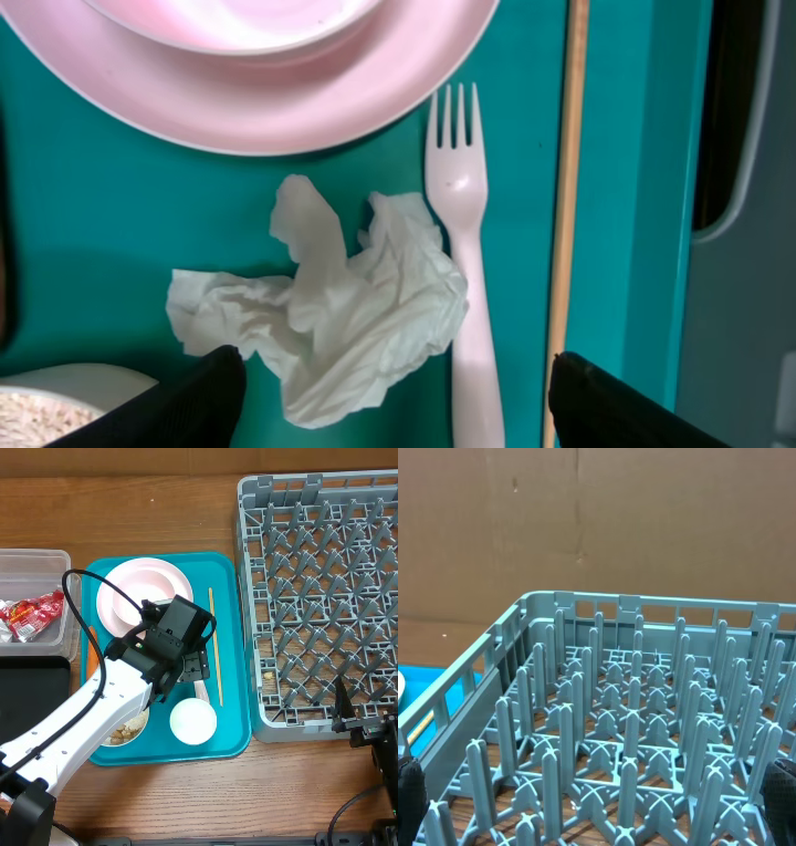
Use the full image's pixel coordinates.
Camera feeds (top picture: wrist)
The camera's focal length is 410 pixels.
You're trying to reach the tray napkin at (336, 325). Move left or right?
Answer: left
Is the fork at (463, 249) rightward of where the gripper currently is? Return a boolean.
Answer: true
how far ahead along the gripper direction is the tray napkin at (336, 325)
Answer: about 3.1 centimetres
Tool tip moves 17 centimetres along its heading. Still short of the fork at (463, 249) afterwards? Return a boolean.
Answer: false
